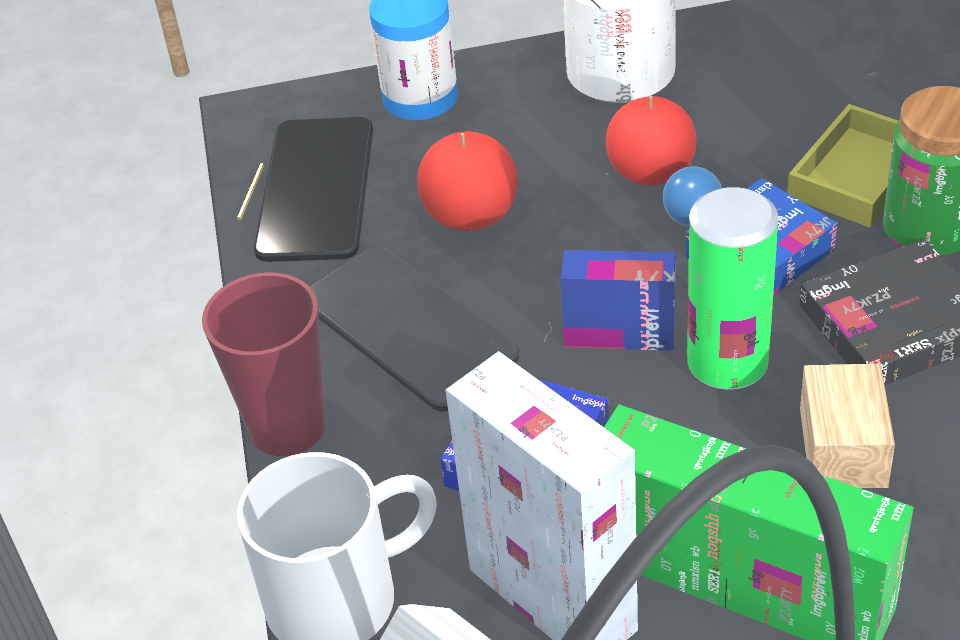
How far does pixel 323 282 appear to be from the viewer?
3.812 ft

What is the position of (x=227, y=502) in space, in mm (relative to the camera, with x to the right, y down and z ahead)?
(-339, 245, 2217)

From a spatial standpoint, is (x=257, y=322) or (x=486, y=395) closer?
(x=486, y=395)

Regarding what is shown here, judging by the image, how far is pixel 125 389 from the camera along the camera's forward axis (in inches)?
93.68

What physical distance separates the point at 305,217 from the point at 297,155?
0.073 metres

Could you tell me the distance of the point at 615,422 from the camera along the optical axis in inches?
36.78

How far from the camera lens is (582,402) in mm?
1038

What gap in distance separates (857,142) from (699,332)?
0.900 feet

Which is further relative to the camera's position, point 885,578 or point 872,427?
point 872,427

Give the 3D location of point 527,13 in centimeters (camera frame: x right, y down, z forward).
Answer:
(8.5, -54.9, 295.9)

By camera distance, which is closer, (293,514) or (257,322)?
(293,514)

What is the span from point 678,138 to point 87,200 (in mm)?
1697

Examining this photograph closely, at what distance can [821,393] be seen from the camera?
100.9cm

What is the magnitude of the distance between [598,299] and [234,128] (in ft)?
1.259

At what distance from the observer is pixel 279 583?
909mm

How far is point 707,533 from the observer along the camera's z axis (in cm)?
91.3

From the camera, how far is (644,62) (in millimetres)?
1261
